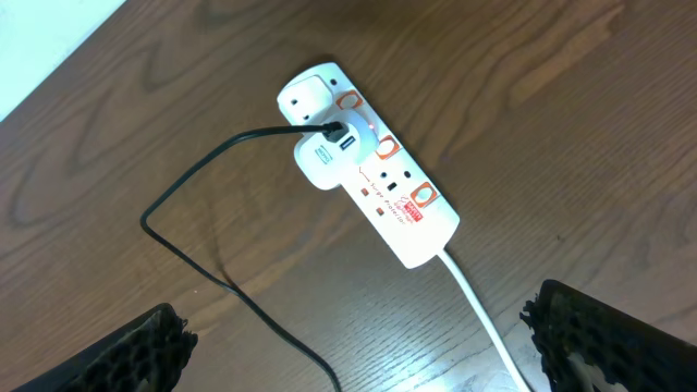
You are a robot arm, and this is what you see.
The forward distance from the fingertips along the gripper's axis to the white adapter at pixel x=364, y=162 is 23.1 centimetres.
The white adapter at pixel x=364, y=162 is positioned to the gripper's right.
